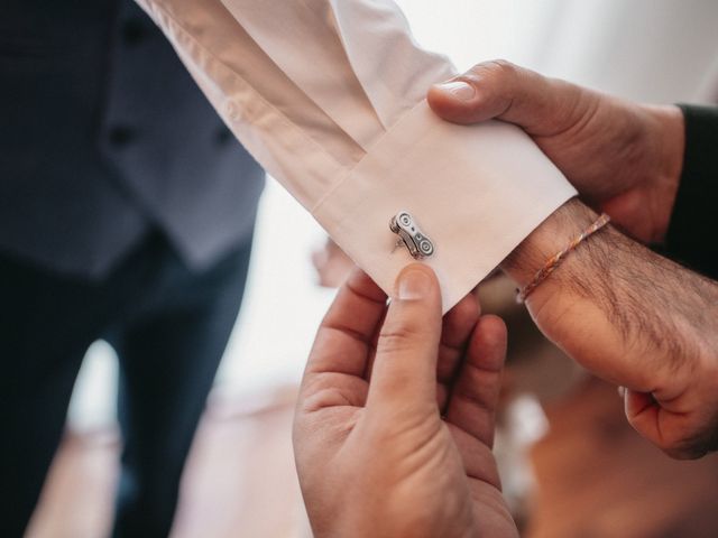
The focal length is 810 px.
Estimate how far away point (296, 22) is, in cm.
36.4
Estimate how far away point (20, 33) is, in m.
0.419
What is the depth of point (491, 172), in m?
0.394
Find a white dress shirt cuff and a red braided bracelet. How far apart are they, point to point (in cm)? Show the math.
White dress shirt cuff: at (443, 197), depth ≈ 39.4 cm
Red braided bracelet: at (560, 258), depth ≈ 40.1 cm
Difference across the image ≈ 6.5 cm
Depth difference = 40.1 − 39.4 = 0.7 cm
Total distance = √(difference across the image² + depth difference²) = √(6.5² + 0.7²) = 6.5 cm
